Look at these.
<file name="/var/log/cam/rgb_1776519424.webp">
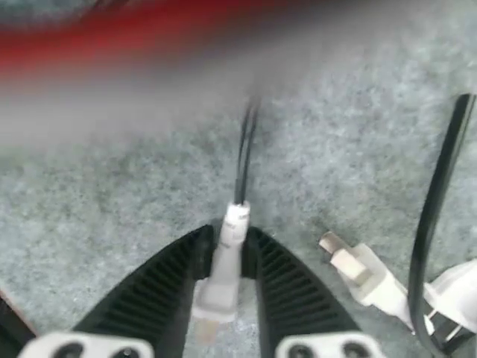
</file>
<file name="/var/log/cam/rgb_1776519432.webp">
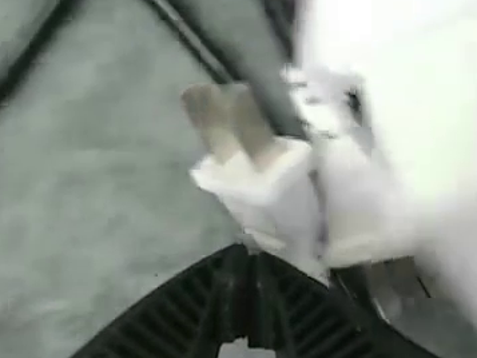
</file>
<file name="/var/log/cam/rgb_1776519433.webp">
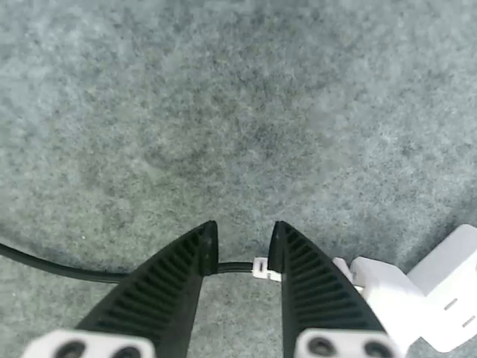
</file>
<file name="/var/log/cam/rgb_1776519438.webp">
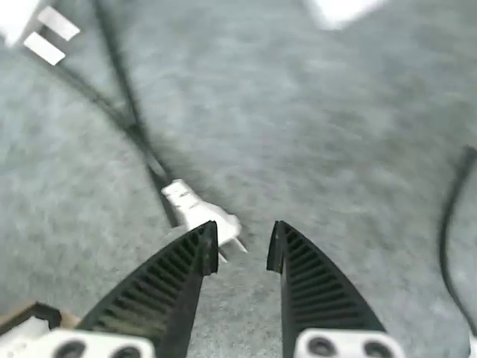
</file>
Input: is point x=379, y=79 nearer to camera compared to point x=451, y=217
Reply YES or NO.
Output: YES.
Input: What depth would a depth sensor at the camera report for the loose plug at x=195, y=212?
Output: The loose plug at x=195, y=212 sits about 16.5 cm away.
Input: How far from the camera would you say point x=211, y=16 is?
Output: Close to 14.1 cm.
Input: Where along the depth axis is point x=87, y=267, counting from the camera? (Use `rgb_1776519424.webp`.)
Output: 13.1 cm from the camera.
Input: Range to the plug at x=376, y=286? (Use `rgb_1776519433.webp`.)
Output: 12.6 cm from the camera.
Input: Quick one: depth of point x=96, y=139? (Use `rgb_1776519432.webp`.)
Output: Maybe 12.3 cm.
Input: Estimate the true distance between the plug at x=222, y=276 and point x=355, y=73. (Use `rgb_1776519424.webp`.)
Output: About 8.1 cm apart.
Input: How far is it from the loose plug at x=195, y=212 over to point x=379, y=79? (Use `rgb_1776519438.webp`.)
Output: Estimated: 10.5 cm.
